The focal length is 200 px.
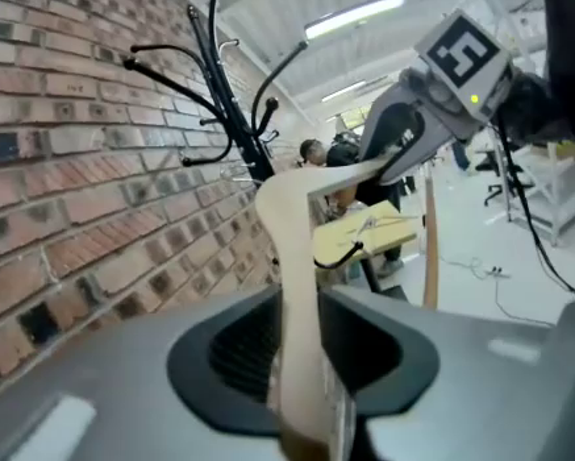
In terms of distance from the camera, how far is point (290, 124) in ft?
7.129

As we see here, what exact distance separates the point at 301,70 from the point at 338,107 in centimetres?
154.2

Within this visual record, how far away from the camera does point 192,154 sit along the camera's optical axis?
0.520m

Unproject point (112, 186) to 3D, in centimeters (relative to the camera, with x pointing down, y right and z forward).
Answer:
(-6.6, -31.8, 28.9)

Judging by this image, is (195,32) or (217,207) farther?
(217,207)

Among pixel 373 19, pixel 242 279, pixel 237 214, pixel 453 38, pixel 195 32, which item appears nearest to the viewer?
pixel 453 38

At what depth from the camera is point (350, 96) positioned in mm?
3955

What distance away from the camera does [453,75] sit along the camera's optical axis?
115 millimetres

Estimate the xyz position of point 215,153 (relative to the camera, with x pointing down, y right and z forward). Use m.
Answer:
(-0.257, -0.251, 0.624)

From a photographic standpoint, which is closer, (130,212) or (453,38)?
(453,38)

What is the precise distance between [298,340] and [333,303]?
0.036 m

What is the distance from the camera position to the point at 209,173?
574 mm

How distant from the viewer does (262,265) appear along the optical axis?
69.9 centimetres

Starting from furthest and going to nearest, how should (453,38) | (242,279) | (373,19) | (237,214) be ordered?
(373,19), (237,214), (242,279), (453,38)

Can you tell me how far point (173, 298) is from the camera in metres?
0.357

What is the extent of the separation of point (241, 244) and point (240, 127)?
1.242ft

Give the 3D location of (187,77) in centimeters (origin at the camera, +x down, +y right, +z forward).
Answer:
(-54.4, -37.8, 55.0)

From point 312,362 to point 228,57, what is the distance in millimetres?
1516

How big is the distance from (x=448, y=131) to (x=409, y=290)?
1.735m

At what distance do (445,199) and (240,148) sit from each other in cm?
311.3

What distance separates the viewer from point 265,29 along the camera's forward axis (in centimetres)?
152.7

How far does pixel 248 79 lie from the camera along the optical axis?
1.220 meters

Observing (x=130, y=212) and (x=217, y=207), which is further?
(x=217, y=207)
